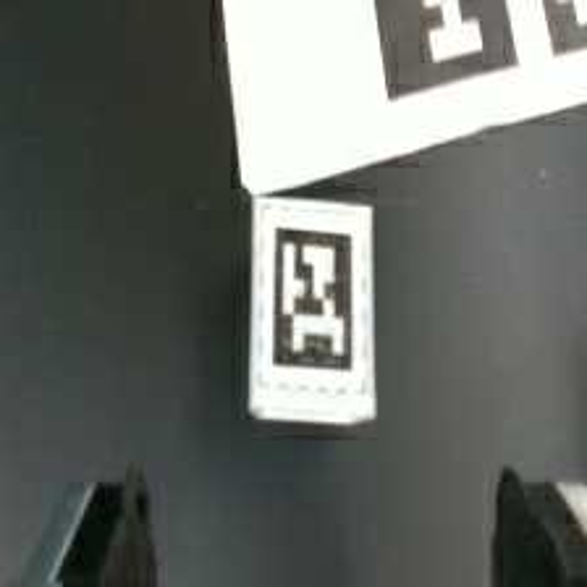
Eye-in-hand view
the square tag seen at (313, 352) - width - 0.03 meters
